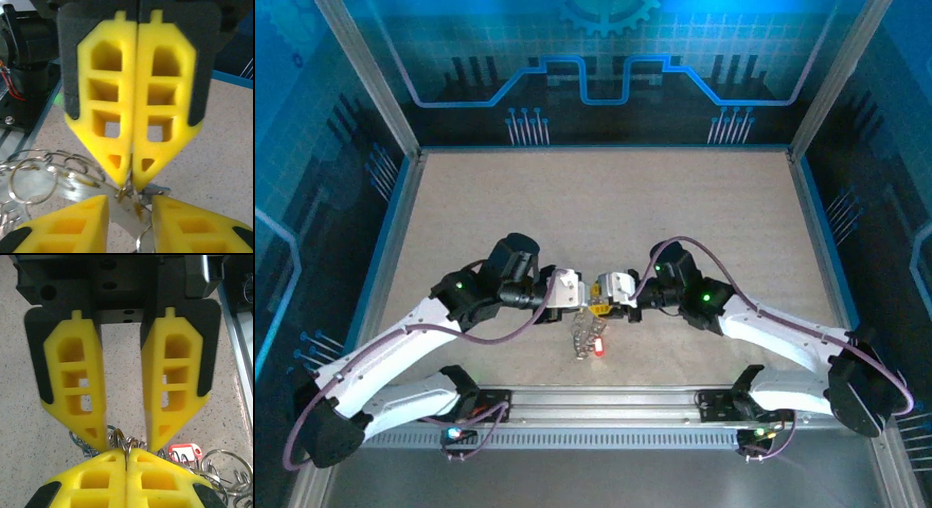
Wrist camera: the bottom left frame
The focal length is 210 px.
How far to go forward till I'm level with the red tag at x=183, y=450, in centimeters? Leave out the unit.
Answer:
14
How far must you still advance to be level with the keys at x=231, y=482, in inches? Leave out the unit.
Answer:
4
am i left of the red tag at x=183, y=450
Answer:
Yep
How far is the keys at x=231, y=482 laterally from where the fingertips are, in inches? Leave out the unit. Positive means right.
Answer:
+5
